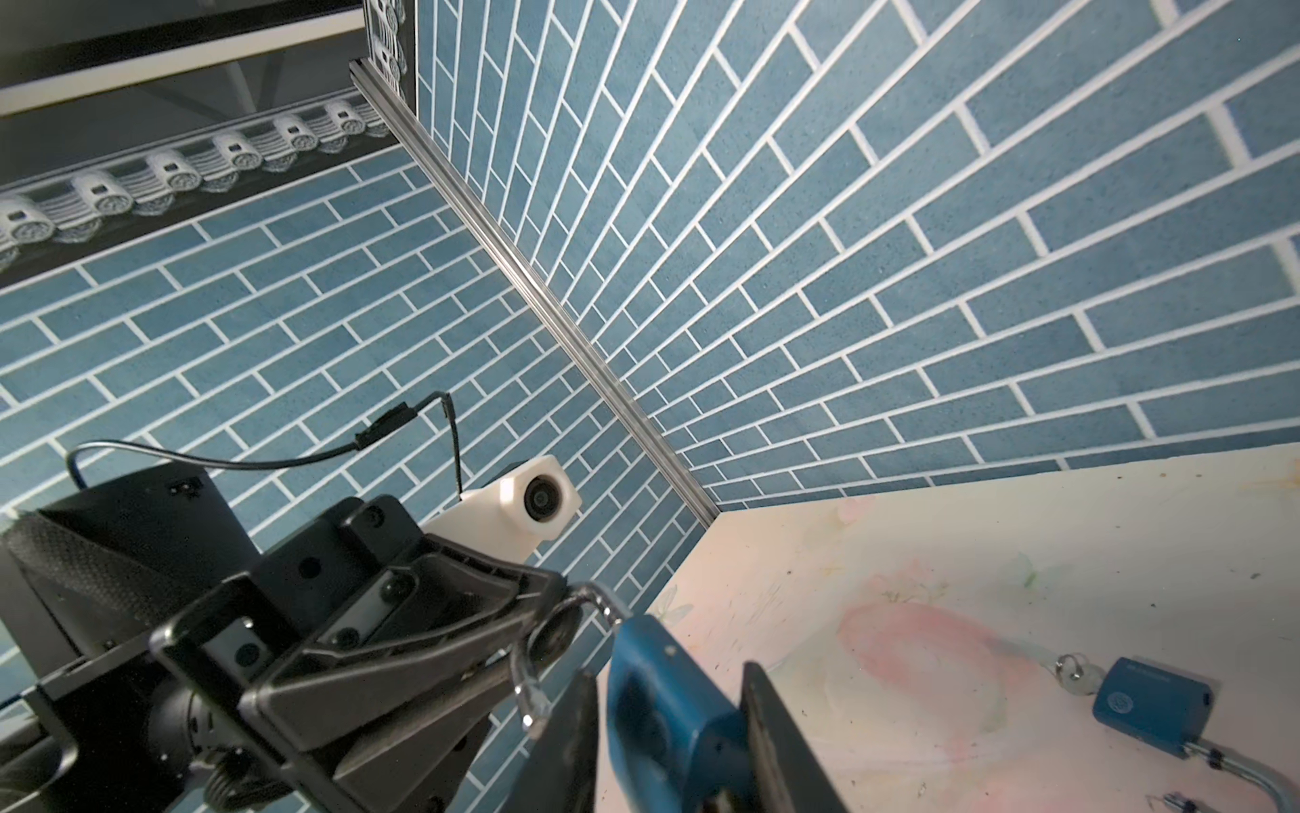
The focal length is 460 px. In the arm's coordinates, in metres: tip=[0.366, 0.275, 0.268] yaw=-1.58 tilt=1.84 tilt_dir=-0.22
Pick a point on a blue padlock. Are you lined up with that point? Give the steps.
Blue padlock: at (669, 710)
Where the gripper would land, going straight down: (656, 688)
Offset right in the picture ≈ 0.005 m
Offset up in the picture ≈ -0.013 m
Picture right, in the arm's axes = (cos(yaw), sin(yaw)) = (cos(-1.58), sin(-1.58)) = (-0.009, -1.000)
Picture up, in the arm's axes = (-sin(yaw), cos(yaw)) = (1.000, -0.009)
Move = offset right × picture right + offset up × picture up = 0.005 × (-0.009, -1.000) + (-0.013) × (1.000, -0.009) = (-0.013, -0.005) m
Target = tip + move = (0.366, 0.275) + (-0.013, -0.005) = (0.353, 0.270) m
Distance to move = √((-0.013)² + (-0.005)²) = 0.014 m
Lined up (within 0.02 m)? 0.014 < 0.02, so yes
